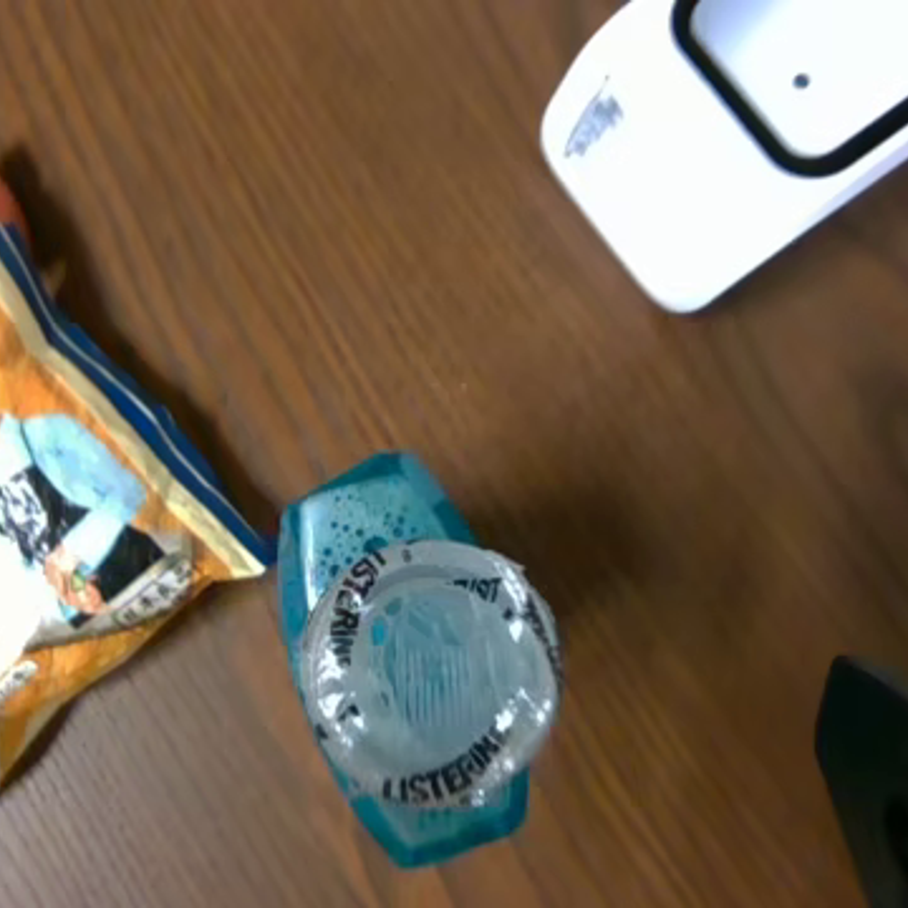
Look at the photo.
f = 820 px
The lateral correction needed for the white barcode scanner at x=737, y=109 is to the right.
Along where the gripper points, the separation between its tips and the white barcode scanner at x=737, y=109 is 18.0 centimetres.
